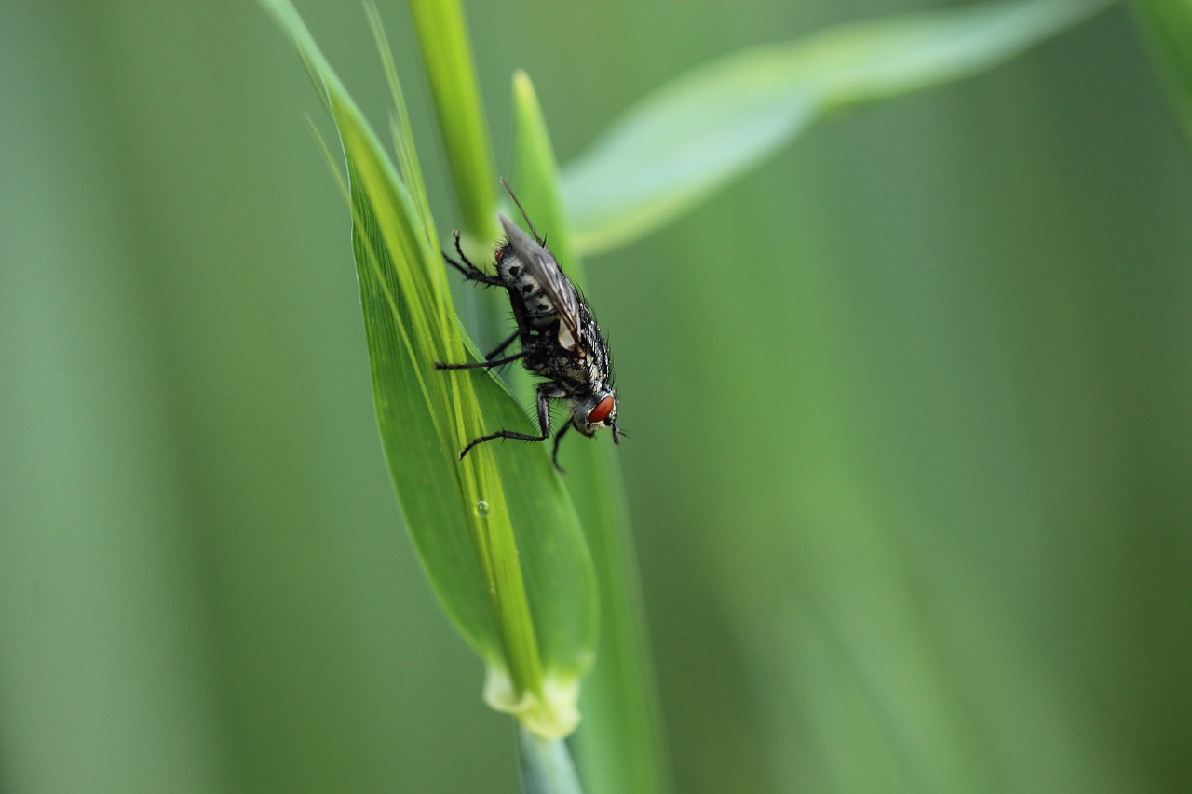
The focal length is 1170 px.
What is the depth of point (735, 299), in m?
0.07
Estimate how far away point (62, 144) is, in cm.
6.3
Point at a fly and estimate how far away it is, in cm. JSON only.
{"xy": [545, 336], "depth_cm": 5.3}
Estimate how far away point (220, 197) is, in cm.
7.2
